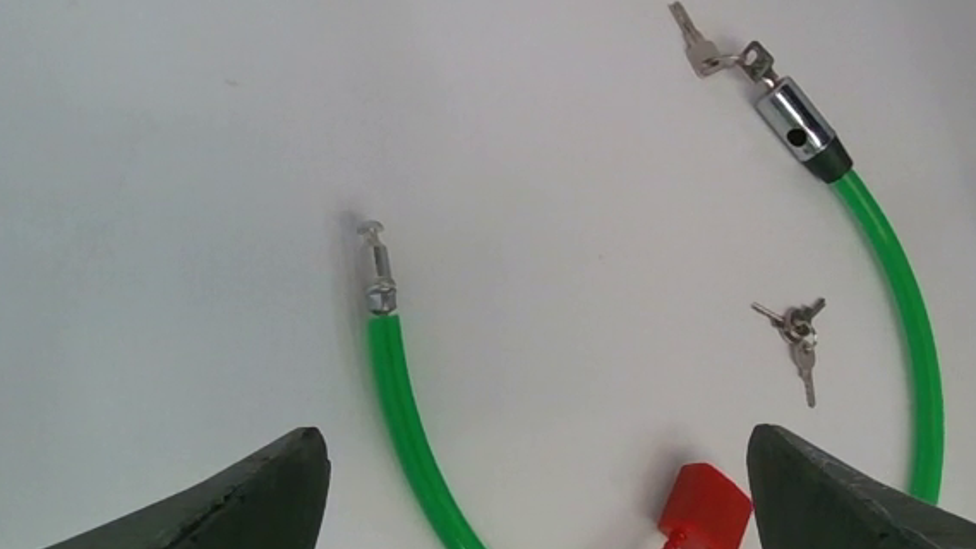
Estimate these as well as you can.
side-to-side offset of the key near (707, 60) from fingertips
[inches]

3.2in to the right

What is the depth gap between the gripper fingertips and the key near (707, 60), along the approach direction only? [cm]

26.5cm

